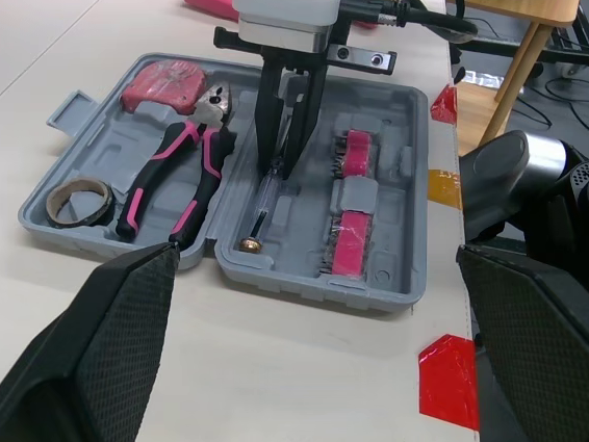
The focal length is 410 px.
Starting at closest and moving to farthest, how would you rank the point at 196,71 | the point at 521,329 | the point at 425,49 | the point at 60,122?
the point at 521,329 < the point at 60,122 < the point at 196,71 < the point at 425,49

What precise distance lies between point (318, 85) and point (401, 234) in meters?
0.10

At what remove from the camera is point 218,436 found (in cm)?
19.6

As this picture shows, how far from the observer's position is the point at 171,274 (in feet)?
0.31

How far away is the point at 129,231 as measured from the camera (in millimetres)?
243

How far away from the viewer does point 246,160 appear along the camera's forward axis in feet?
0.91

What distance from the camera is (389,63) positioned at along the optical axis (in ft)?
0.75

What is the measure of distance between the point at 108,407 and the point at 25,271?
0.23 metres

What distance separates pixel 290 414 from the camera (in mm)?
203

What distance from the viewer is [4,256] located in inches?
10.08

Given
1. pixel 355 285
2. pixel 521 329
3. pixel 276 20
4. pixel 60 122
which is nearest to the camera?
pixel 521 329

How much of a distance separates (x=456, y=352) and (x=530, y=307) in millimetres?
170

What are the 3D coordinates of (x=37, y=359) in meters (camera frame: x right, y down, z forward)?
(-0.037, 0.020, 0.058)

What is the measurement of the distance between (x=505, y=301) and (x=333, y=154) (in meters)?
0.23

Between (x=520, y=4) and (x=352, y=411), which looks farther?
(x=520, y=4)

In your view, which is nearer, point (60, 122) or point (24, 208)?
point (24, 208)

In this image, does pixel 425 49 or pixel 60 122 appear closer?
pixel 60 122

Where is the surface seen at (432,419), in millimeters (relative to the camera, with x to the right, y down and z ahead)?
(69, 99, 206)

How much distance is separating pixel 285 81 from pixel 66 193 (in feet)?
0.55

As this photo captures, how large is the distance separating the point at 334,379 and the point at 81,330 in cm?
17.5

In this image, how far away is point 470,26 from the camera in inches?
8.35

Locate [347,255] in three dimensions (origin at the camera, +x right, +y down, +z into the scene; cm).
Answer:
(3.0, 2.0, 23.9)

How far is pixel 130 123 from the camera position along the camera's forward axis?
0.32 meters
